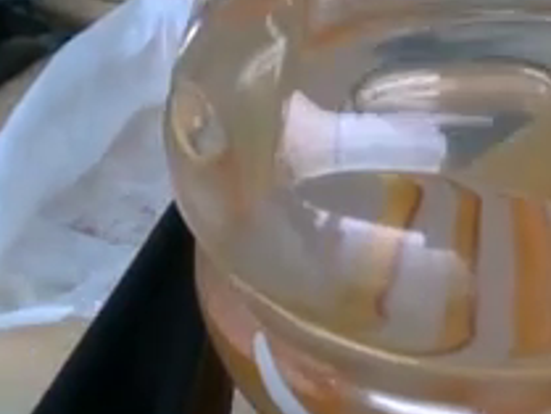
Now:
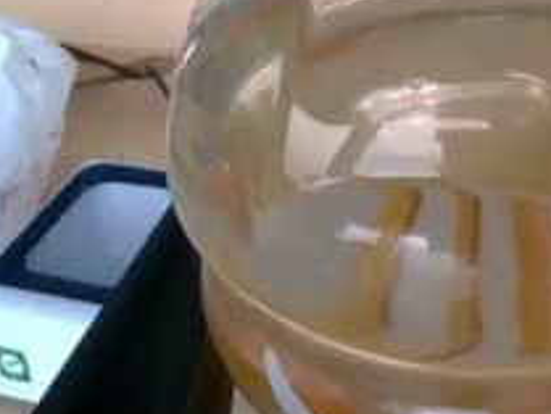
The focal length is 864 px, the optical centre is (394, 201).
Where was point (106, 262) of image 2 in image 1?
hidden
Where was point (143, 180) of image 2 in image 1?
hidden
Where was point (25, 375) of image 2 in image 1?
hidden
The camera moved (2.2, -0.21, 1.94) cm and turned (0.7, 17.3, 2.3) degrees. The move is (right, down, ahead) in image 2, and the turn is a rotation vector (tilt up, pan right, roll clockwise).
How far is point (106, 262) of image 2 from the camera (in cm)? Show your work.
Match in image 1: hidden, so can't triangulate
Estimated depth ≈ 40.0 cm
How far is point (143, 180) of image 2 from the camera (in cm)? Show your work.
Match in image 1: hidden, so can't triangulate
Estimated depth ≈ 44.5 cm
